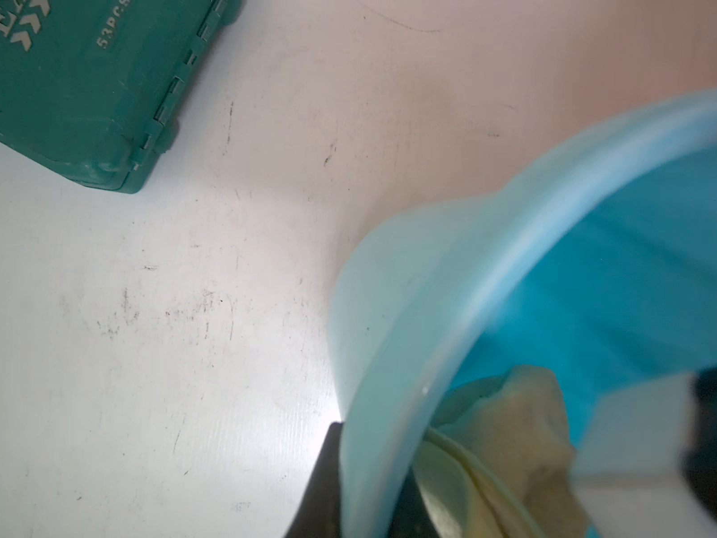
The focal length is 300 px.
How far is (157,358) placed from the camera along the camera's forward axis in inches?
10.60

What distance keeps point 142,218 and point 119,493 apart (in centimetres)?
22.8

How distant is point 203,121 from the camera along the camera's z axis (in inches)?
10.76

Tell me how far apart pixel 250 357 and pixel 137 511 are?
0.158m

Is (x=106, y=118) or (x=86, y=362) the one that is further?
(x=86, y=362)

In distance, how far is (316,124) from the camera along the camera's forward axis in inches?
10.93

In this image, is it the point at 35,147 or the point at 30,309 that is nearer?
the point at 35,147

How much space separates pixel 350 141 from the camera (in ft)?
0.914

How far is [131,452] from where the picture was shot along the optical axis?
0.877 ft

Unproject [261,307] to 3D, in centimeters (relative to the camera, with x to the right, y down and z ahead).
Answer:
(-8.8, 3.3, 27.4)

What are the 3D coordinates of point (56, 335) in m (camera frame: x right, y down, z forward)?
(-0.265, 0.055, 0.266)

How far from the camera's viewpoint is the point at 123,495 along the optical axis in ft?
0.874

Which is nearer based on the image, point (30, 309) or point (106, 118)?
point (106, 118)

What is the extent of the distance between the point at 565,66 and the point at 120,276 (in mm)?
456

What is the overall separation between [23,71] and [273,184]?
0.181 meters

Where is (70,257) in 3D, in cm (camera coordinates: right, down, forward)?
(-25.4, -0.9, 26.7)

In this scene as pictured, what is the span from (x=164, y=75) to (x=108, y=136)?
6.1 cm

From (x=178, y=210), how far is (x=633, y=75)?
1.487 ft

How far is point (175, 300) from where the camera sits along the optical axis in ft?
0.887

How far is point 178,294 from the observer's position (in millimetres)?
271

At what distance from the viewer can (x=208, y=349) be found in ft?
0.890
